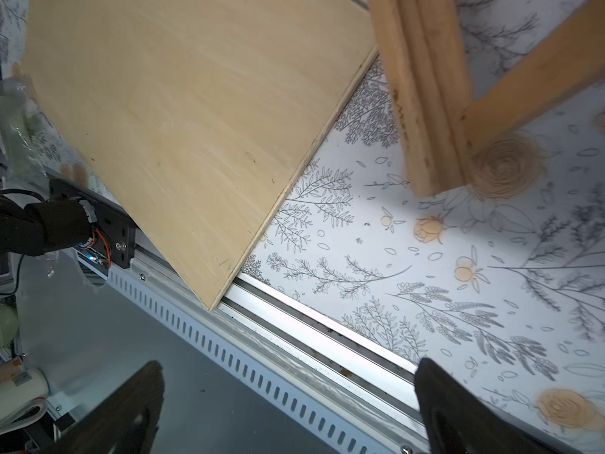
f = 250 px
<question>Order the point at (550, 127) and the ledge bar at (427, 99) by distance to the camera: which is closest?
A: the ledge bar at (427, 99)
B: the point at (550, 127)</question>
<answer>A</answer>
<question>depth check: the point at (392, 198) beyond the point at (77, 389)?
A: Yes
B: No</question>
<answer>B</answer>
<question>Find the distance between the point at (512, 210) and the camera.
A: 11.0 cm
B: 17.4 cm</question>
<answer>B</answer>
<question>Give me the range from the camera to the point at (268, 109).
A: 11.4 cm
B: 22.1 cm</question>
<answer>B</answer>
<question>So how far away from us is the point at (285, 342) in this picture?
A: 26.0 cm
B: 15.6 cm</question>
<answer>A</answer>
